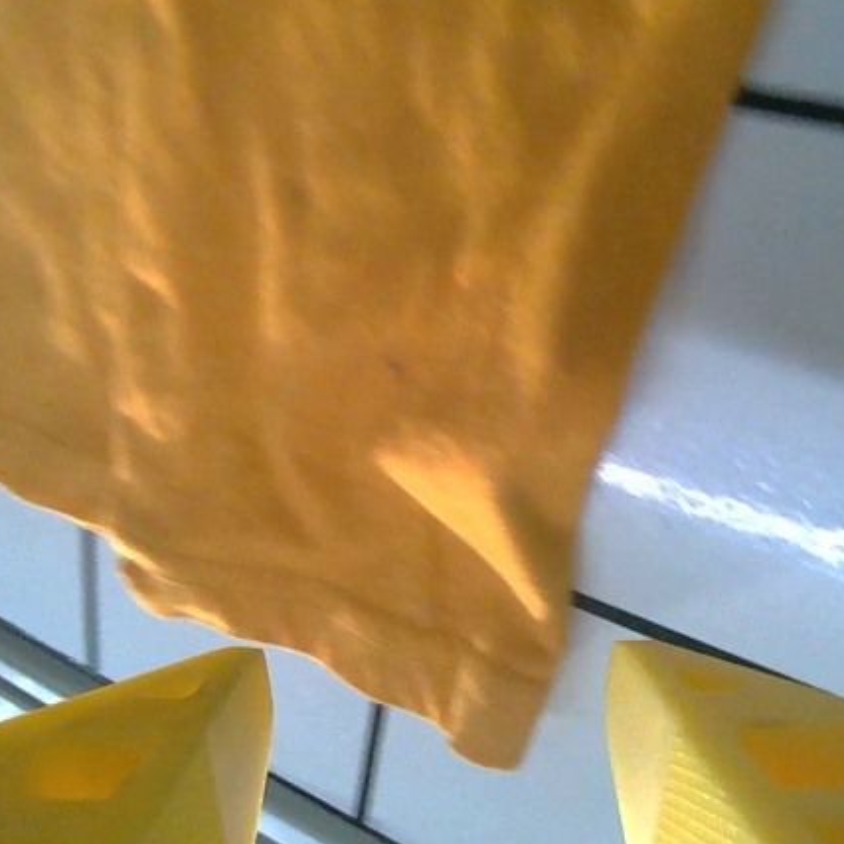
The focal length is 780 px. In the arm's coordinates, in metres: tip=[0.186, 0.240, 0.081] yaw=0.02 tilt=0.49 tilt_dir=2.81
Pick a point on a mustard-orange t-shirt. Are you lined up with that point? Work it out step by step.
Mustard-orange t-shirt: at (283, 210)
Where the gripper would land: (590, 477)
Gap right in the picture ~ -0.064 m
Gap up in the picture ~ 0.050 m
Picture right, in the arm's axes = (cos(yaw), sin(yaw)) = (cos(0.02), sin(0.02)) = (1.000, 0.020)
Picture up, in the arm's axes = (-sin(yaw), cos(yaw)) = (-0.020, 1.000)
Move = gap right * picture right + gap up * picture up = -0.064 * (1.000, 0.020) + 0.050 * (-0.020, 1.000) = (-0.065, 0.049) m
Goal = tip + move = (0.186, 0.240) + (-0.065, 0.049) = (0.121, 0.289) m
Distance to move = sqrt((-0.065)**2 + 0.049**2) = 0.081 m
Lined up (within 0.02 m)? 0.081 >= 0.02, so no
